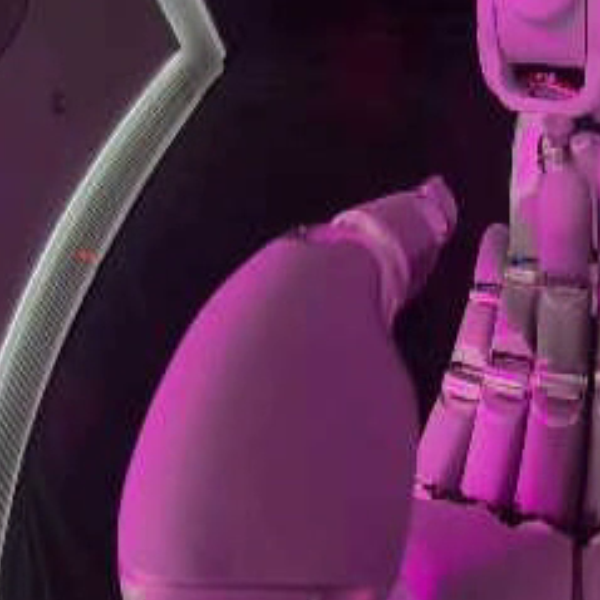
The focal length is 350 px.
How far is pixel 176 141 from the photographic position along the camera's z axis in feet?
5.376

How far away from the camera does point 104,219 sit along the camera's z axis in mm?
1390

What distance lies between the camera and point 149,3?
150.4cm

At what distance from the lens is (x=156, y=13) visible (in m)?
1.550

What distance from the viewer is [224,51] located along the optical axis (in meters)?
1.817

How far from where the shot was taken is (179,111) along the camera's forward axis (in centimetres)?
164.2

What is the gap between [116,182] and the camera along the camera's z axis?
4.711 ft

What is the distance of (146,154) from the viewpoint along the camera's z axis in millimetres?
1533

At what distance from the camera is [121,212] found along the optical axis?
1453mm
